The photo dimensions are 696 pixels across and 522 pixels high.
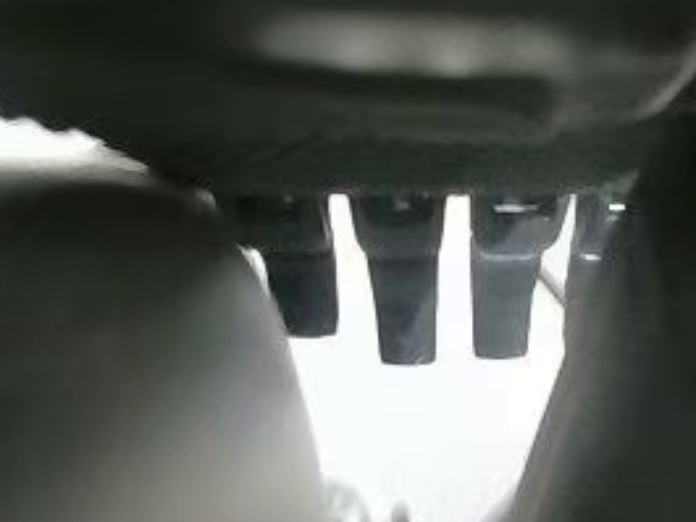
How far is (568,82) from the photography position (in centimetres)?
5.0

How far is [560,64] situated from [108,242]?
49 mm

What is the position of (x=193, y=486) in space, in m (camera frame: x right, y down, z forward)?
(-0.015, 0.022, 0.081)

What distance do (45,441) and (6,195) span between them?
24mm

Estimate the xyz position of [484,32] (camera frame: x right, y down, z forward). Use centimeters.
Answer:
(0.8, -1.3, 4.8)

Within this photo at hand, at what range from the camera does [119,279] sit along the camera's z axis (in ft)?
0.27

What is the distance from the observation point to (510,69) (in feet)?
0.16

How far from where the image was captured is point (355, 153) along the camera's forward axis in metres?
0.07

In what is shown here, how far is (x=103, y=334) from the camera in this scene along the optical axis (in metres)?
0.08

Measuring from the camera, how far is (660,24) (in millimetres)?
45

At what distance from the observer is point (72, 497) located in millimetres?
77

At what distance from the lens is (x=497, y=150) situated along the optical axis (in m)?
0.06

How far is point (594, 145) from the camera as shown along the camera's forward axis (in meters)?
0.06

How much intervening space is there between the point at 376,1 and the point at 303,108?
0.01m

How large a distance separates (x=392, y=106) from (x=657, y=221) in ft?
0.06

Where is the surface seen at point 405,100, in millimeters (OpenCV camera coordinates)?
(4, -10, 54)
